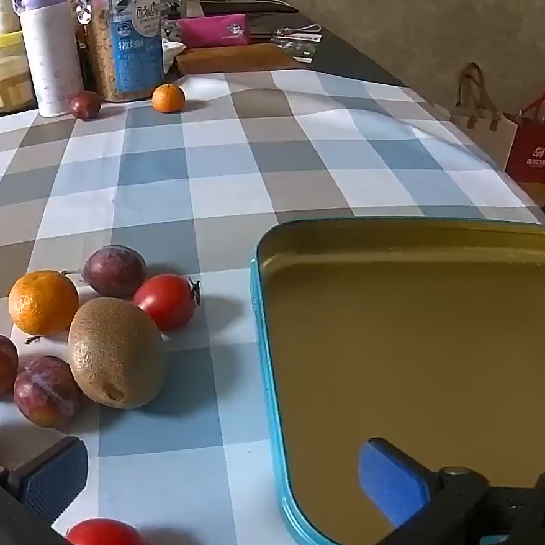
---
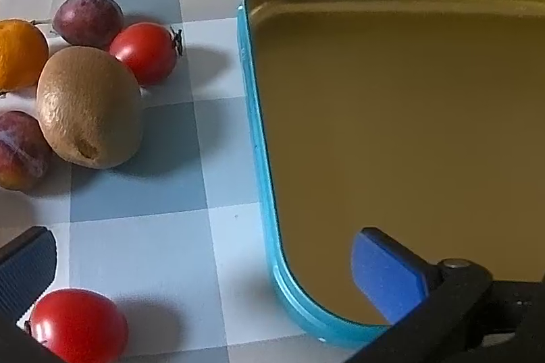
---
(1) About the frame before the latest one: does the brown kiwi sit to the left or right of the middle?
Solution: left
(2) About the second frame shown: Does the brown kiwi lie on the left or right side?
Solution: left
